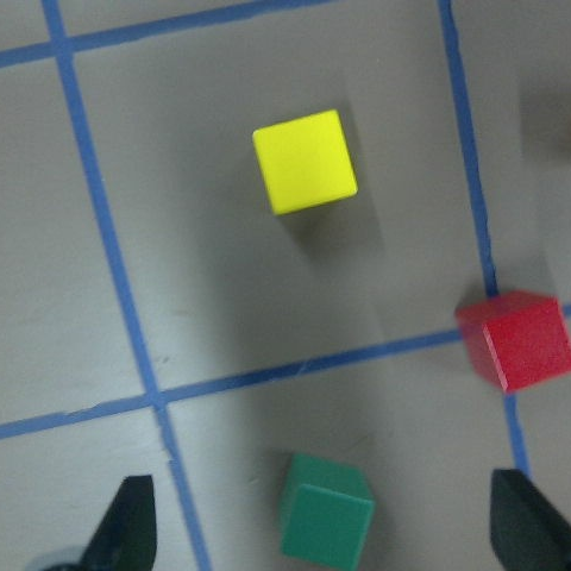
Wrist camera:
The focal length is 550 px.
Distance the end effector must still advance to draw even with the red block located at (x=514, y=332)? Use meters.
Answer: 0.172 m
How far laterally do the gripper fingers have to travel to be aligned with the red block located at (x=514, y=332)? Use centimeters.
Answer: right: 12.9 cm
